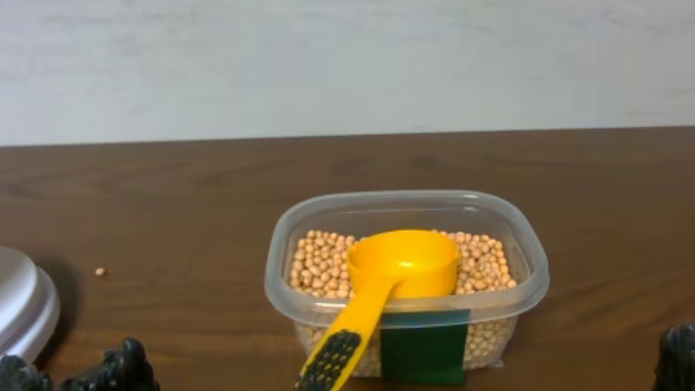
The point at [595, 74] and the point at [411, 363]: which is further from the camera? the point at [595, 74]
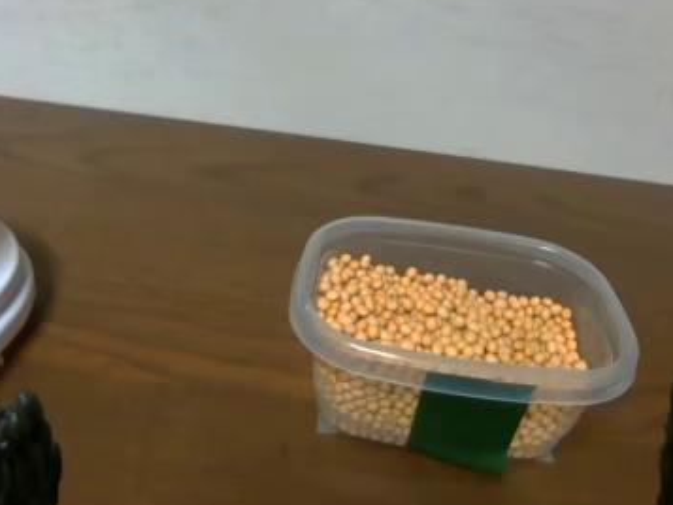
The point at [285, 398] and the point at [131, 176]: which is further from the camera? the point at [131, 176]
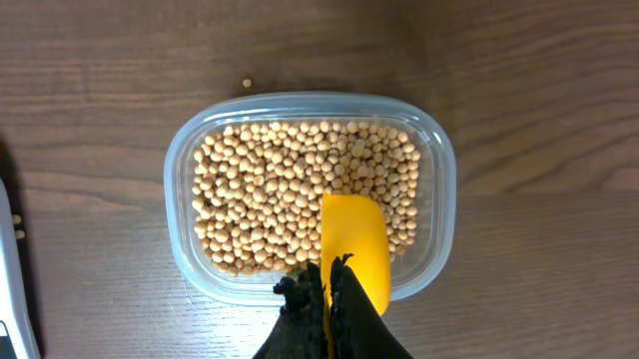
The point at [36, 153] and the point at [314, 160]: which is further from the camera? the point at [36, 153]
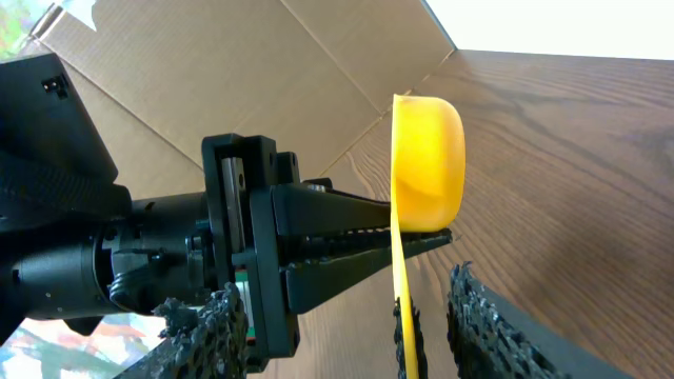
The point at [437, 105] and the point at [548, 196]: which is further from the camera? the point at [548, 196]
